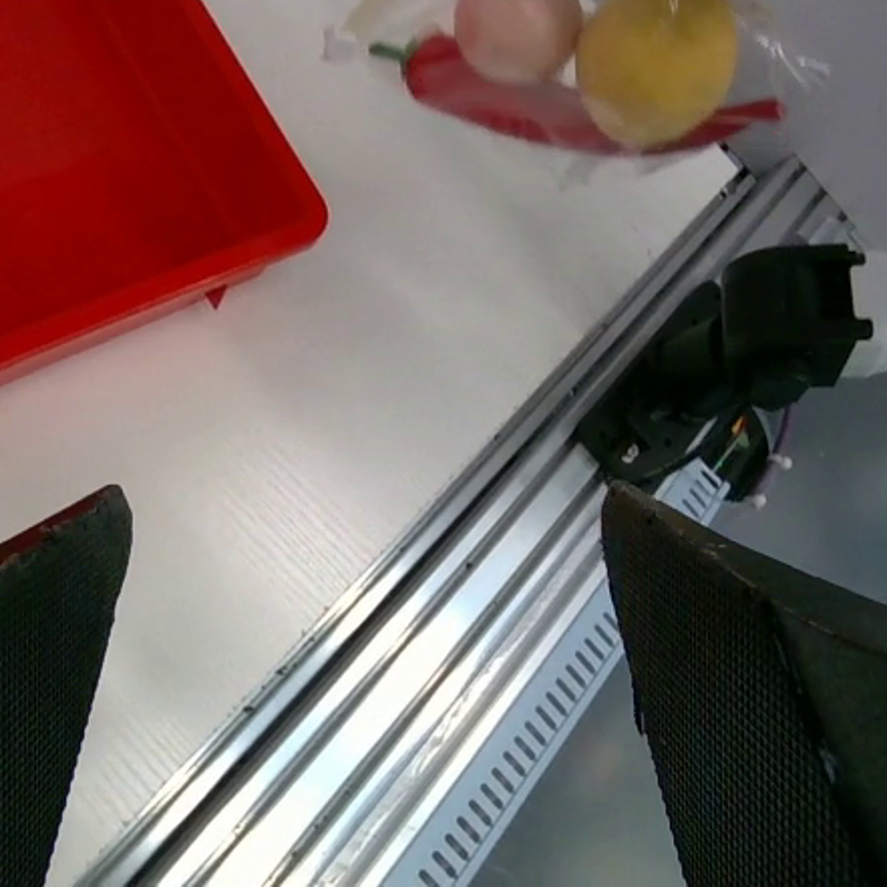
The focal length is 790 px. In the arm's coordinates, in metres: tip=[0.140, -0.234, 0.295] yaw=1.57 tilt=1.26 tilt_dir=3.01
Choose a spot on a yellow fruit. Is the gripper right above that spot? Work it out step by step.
Yellow fruit: at (656, 51)
Going straight down, the gripper lands at: (162, 624)
Gap right in the image ≈ 0.127 m
Gap up in the image ≈ 0.187 m
Image right, in the arm's axes = (cos(yaw), sin(yaw)) = (cos(1.57), sin(1.57)) = (0.001, 1.000)
Image up, in the arm's axes = (-sin(yaw), cos(yaw)) = (-1.000, 0.001)
Move = gap right * image right + gap up * image up = 0.127 * (0.001, 1.000) + 0.187 * (-1.000, 0.001) = (-0.187, 0.127) m
Target = tip + move = (0.140, -0.234) + (-0.187, 0.127) = (-0.047, -0.107) m
Length of the move = sqrt((-0.187)^2 + 0.127^2) = 0.226 m
Lined up (within 0.02 m)? 0.226 >= 0.02, so no
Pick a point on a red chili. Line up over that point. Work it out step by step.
Red chili: at (527, 107)
Going straight down, the gripper lands at: (162, 624)
Gap right in the image ≈ 0.107 m
Gap up in the image ≈ 0.198 m
Image right, in the arm's axes = (cos(yaw), sin(yaw)) = (cos(1.57), sin(1.57)) = (0.001, 1.000)
Image up, in the arm's axes = (-sin(yaw), cos(yaw)) = (-1.000, 0.001)
Move = gap right * image right + gap up * image up = 0.107 * (0.001, 1.000) + 0.198 * (-1.000, 0.001) = (-0.198, 0.107) m
Target = tip + move = (0.140, -0.234) + (-0.198, 0.107) = (-0.058, -0.127) m
Length of the move = sqrt((-0.198)^2 + 0.107^2) = 0.225 m
Lined up already (within 0.02 m)? 0.225 >= 0.02, so no
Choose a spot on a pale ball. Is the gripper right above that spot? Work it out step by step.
Pale ball: at (517, 19)
Going straight down, the gripper lands at: (162, 624)
Gap right in the image ≈ 0.086 m
Gap up in the image ≈ 0.211 m
Image right, in the arm's axes = (cos(yaw), sin(yaw)) = (cos(1.57), sin(1.57)) = (0.001, 1.000)
Image up, in the arm's axes = (-sin(yaw), cos(yaw)) = (-1.000, 0.001)
Move = gap right * image right + gap up * image up = 0.086 * (0.001, 1.000) + 0.211 * (-1.000, 0.001) = (-0.211, 0.086) m
Target = tip + move = (0.140, -0.234) + (-0.211, 0.086) = (-0.071, -0.148) m
Length of the move = sqrt((-0.211)^2 + 0.086^2) = 0.228 m
Lined up (within 0.02 m)? 0.228 >= 0.02, so no
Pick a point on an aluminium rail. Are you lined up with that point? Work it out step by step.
Aluminium rail: at (527, 586)
Going straight down, the gripper lands at: (162, 624)
Gap right in the image ≈ 0.218 m
Gap up in the image ≈ 0.030 m
Image right, in the arm's axes = (cos(yaw), sin(yaw)) = (cos(1.57), sin(1.57)) = (0.001, 1.000)
Image up, in the arm's axes = (-sin(yaw), cos(yaw)) = (-1.000, 0.001)
Move = gap right * image right + gap up * image up = 0.218 * (0.001, 1.000) + 0.030 * (-1.000, 0.001) = (-0.030, 0.218) m
Target = tip + move = (0.140, -0.234) + (-0.030, 0.218) = (0.110, -0.016) m
Length of the move = sqrt((-0.030)^2 + 0.218^2) = 0.220 m
Lined up (within 0.02 m)? 0.220 >= 0.02, so no
